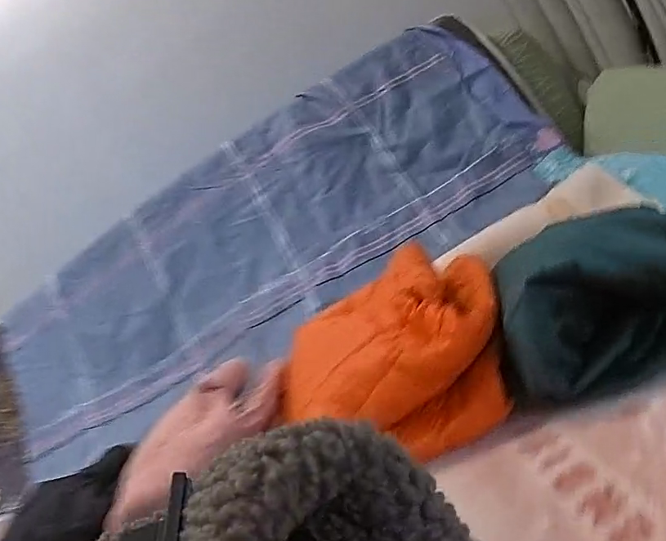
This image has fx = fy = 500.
Q1. Checking: how far is the surface at x=232, y=240 from my camera right now?
[A] 115.7 cm
[B] 253.3 cm
[C] 52.9 cm
[D] 554.4 cm
A1. A

Q2. What's the camera's distance to the surface at x=48, y=110?
[A] 260.9 cm
[B] 126.5 cm
A2. B

Q3. Tell me if the surface at x=607, y=442 is farther away than the surface at x=544, y=178.
[A] Yes
[B] No
A3. B

Q4. How much distance separates the camera from the surface at x=467, y=452?
[A] 23.9 cm
[B] 39.8 cm
[C] 66.3 cm
A4. B

